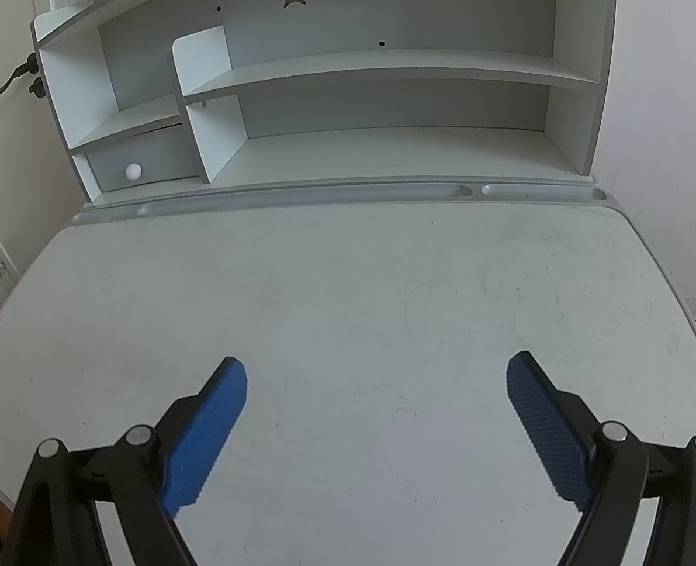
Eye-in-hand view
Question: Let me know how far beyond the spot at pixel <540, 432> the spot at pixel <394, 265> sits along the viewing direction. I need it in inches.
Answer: My estimate is 8.0 in.

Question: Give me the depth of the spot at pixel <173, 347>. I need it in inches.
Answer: Estimated at 9.9 in.

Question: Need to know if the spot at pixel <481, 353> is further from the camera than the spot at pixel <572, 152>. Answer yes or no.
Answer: No

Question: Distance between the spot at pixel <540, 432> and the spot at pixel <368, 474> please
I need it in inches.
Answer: Straight line: 4.6 in.

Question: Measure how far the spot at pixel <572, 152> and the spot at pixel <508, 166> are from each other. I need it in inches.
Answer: Best guess: 4.1 in.

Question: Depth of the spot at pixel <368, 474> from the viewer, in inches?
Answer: Roughly 6.8 in from the viewpoint.

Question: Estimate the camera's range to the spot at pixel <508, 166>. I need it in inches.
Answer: 15.0 in.

